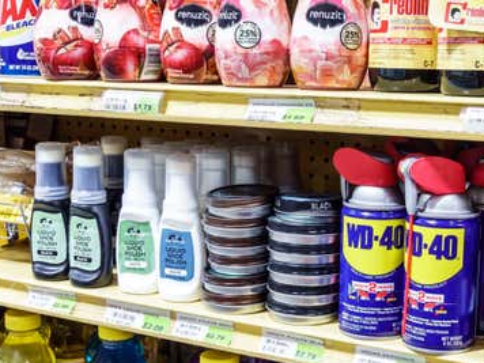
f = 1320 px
[request] What distance separates the bottle cap at (50, 171) from the camera?
A) 1.38 m
B) 0.67 m
C) 2.85 m
D) 5.90 m
[reply] A)
[request] The bottle cap at (50, 171) from the white plastic bottle at (181, 233), distance?
A) 0.04 m
B) 0.08 m
C) 0.17 m
[reply] C)
[request] Estimate the distance from the camera to the white plastic bottle at (181, 233).
A) 1.31 m
B) 0.16 m
C) 0.32 m
D) 0.65 m
[reply] A)
[request] How far does the camera sit from the stack of round tins at (303, 258)?
A) 2.04 m
B) 0.78 m
C) 1.26 m
[reply] C)
